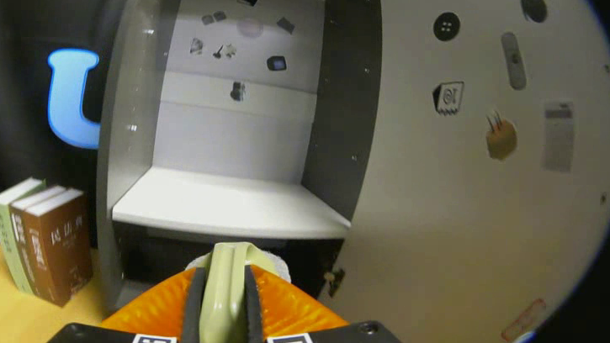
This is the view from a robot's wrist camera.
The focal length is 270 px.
Operator: In this picture, how far from the camera is the spot at pixel [332, 86]?
Robot: 544 mm.
Operator: What depth would a depth sensor at the camera report for the books at pixel [43, 240]?
Robot: 264 mm.
Operator: depth from camera for the pale green cup at pixel [223, 306]
Robot: 95 mm.
Operator: Report the depth value at the cabinet at pixel [232, 205].
Robot: 416 mm.
Operator: Estimate depth: the spot at pixel [160, 49].
Robot: 393 mm.
